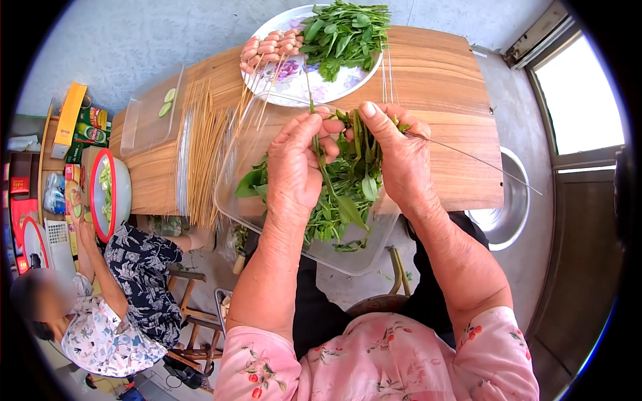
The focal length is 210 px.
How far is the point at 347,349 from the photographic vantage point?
0.887ft

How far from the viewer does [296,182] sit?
0.221 meters

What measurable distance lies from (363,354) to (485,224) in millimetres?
710

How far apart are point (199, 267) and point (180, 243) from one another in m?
0.303

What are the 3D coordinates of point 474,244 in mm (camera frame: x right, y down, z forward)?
(192, 56, 192)

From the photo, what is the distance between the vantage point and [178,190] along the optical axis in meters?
0.503

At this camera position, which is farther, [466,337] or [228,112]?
[228,112]

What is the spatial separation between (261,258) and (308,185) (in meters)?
0.103

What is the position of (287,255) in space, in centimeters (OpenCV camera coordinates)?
(-3.6, 6.7, 24.0)

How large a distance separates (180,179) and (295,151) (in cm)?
47.1

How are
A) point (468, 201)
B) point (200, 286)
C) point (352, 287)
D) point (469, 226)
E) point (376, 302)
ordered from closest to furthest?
point (469, 226)
point (468, 201)
point (376, 302)
point (352, 287)
point (200, 286)

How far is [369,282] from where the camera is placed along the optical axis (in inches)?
28.18

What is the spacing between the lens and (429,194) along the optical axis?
0.185 meters

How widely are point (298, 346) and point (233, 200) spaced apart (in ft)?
1.170

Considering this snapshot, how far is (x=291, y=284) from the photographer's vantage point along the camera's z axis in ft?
0.828

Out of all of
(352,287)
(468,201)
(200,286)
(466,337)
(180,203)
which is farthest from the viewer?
(200,286)

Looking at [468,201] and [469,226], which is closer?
[469,226]

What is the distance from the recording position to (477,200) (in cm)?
36.6

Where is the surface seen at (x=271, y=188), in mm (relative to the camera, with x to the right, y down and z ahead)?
(-50, -12, 223)

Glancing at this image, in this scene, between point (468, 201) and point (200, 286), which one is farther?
point (200, 286)

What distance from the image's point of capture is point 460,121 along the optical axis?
1.197 ft

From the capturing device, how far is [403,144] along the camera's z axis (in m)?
0.174

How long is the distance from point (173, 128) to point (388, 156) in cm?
63.6
